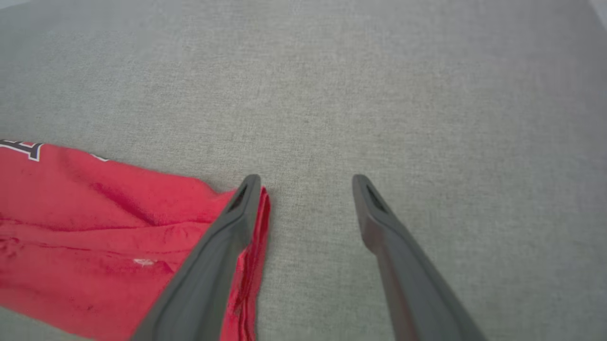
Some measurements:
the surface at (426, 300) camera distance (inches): 2.3
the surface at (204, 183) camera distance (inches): 6.9
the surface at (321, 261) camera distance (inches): 6.1
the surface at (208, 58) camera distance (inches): 8.9
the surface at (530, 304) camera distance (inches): 5.2
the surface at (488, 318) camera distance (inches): 5.3
